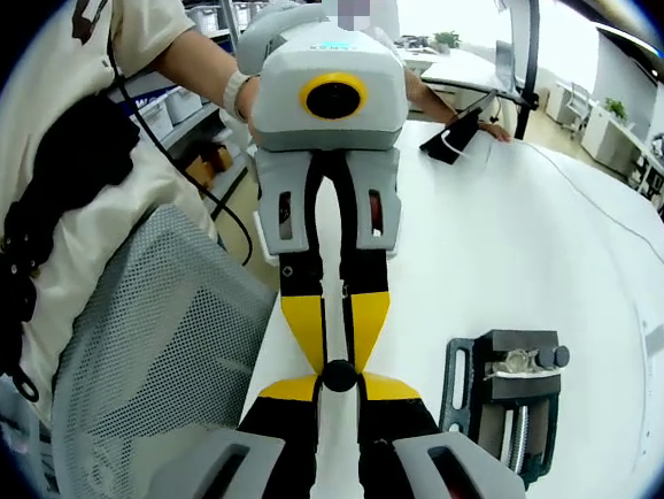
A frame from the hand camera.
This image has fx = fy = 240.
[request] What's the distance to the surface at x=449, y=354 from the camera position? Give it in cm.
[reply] 19.1
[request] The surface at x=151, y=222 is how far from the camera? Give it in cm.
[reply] 16.9
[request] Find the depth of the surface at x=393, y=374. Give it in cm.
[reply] 19.3
